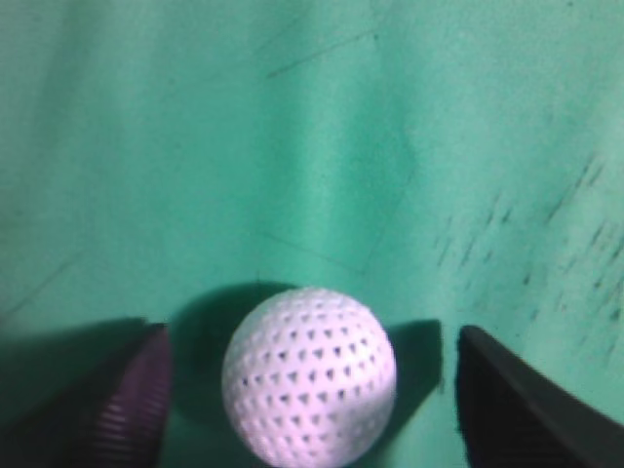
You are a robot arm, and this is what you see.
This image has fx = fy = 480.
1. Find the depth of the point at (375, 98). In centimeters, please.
It's about 13.1 cm away.
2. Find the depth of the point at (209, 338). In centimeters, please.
It's about 14.2 cm away.
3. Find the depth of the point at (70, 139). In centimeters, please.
It's about 13.2 cm away.
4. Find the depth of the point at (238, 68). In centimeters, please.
It's about 13.0 cm away.
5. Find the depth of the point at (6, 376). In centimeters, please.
It's about 14.5 cm away.
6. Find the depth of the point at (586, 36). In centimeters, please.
It's about 12.8 cm away.
